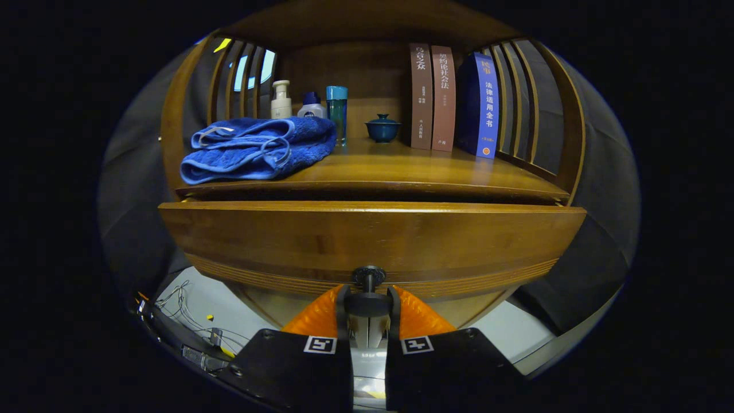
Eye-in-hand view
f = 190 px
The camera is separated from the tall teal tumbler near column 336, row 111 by 289 mm.
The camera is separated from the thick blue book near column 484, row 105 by 224 mm.
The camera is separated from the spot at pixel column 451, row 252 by 128 mm.
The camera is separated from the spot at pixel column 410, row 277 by 139 mm.
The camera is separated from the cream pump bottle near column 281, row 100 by 271 mm.
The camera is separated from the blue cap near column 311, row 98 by 295 mm.
